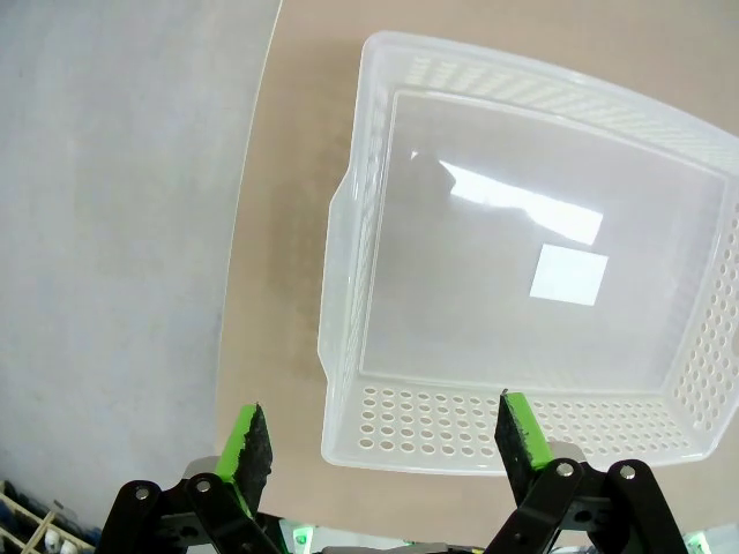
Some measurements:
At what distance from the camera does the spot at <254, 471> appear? 107mm.
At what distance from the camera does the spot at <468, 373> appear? 275mm.
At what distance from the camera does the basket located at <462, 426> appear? 245mm.
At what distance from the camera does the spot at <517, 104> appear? 211mm.
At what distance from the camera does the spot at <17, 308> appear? 1259mm.
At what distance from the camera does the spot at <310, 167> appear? 234mm.
